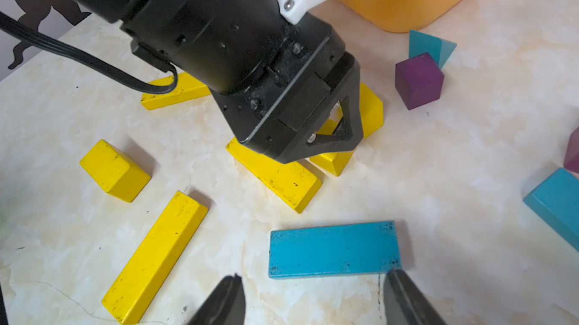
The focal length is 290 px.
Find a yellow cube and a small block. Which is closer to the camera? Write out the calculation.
Yellow cube: at (118, 175), depth ≈ 25.7 cm
Small block: at (359, 247), depth ≈ 19.4 cm
Compare the depths: 19.4 < 25.7
Closer: small block
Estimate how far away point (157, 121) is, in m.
0.320
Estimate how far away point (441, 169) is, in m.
0.223
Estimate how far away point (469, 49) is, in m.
0.273
